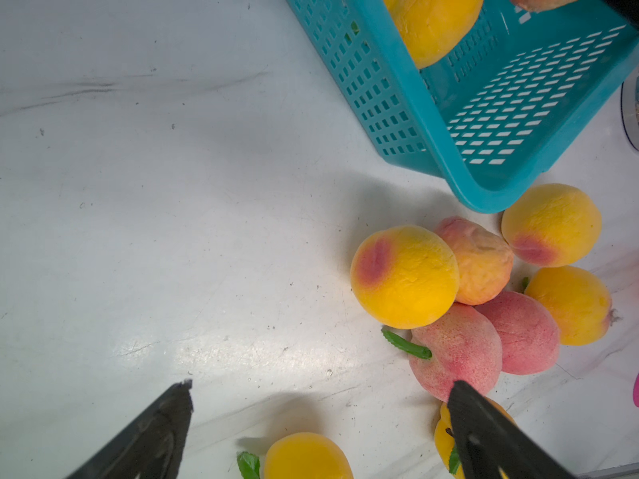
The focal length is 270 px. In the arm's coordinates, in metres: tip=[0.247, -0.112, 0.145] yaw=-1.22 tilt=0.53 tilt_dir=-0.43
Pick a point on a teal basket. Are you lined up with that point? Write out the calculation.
Teal basket: pixel (477, 120)
Spot straight below the gripper: (251, 291)
Error right in the image: about 0.182 m
Error up in the image: about 0.129 m
Image right, in the arm's axes = (cos(yaw), sin(yaw)) = (cos(-1.22), sin(-1.22)) = (0.344, -0.939)
Image up, in the arm's axes = (-sin(yaw), cos(yaw)) = (0.939, 0.344)
Move = error right * image right + error up * image up = 0.182 * (0.344, -0.939) + 0.129 * (0.939, 0.344) = (0.184, -0.127) m
Target = tip + move = (0.247, -0.112) + (0.184, -0.127) = (0.431, -0.239) m
Length of the move = sqrt(0.184^2 + (-0.127)^2) = 0.224 m
Lined up (within 0.02 m)? 0.224 >= 0.02, so no
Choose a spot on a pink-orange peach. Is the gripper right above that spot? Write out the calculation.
Pink-orange peach: pixel (482, 252)
Spot straight below the gripper: (251, 291)
Error right in the image: about 0.174 m
Error up in the image: about 0.028 m
Image right, in the arm's axes = (cos(yaw), sin(yaw)) = (cos(-1.22), sin(-1.22)) = (0.344, -0.939)
Image up, in the arm's axes = (-sin(yaw), cos(yaw)) = (0.939, 0.344)
Move = error right * image right + error up * image up = 0.174 * (0.344, -0.939) + 0.028 * (0.939, 0.344) = (0.086, -0.154) m
Target = tip + move = (0.247, -0.112) + (0.086, -0.154) = (0.333, -0.266) m
Length of the move = sqrt(0.086^2 + (-0.154)^2) = 0.176 m
Lined up (within 0.02 m)? 0.176 >= 0.02, so no
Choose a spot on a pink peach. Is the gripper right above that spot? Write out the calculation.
Pink peach: pixel (461, 340)
Spot straight below the gripper: (251, 291)
Error right in the image: about 0.154 m
Error up in the image: about -0.038 m
Image right, in the arm's axes = (cos(yaw), sin(yaw)) = (cos(-1.22), sin(-1.22)) = (0.344, -0.939)
Image up, in the arm's axes = (-sin(yaw), cos(yaw)) = (0.939, 0.344)
Move = error right * image right + error up * image up = 0.154 * (0.344, -0.939) + (-0.038) * (0.939, 0.344) = (0.017, -0.158) m
Target = tip + move = (0.247, -0.112) + (0.017, -0.158) = (0.264, -0.270) m
Length of the move = sqrt(0.017^2 + (-0.158)^2) = 0.159 m
Lined up (within 0.02 m)? 0.159 >= 0.02, so no
